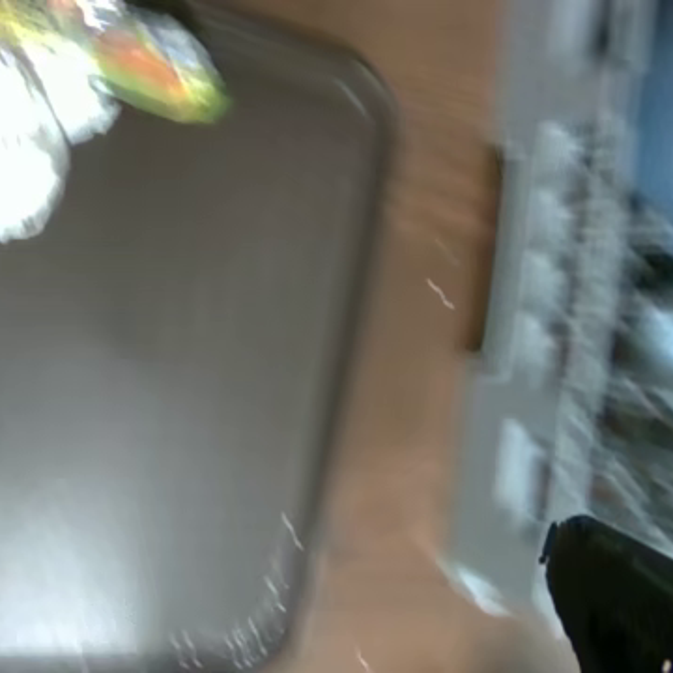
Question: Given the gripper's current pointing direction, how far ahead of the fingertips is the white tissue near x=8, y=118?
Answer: 0.256 meters.

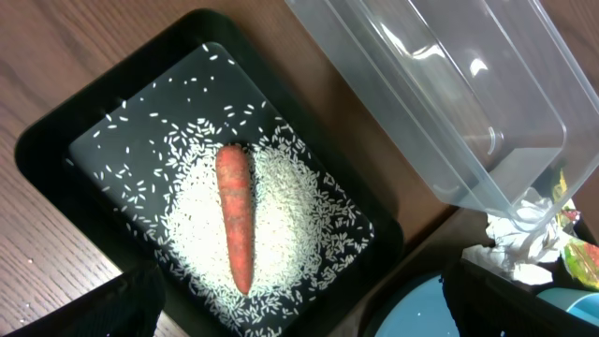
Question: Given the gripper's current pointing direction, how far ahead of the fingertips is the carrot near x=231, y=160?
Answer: 0.159 meters.

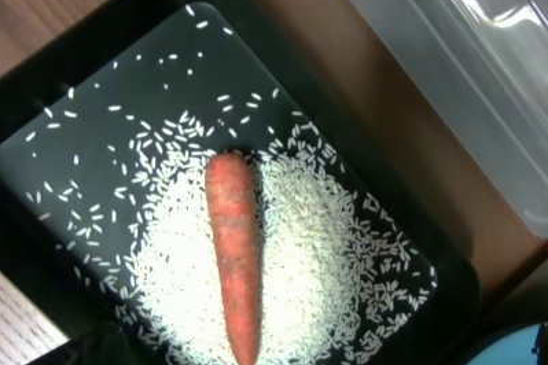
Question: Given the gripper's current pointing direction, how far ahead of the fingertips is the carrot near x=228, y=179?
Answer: 0.159 meters.

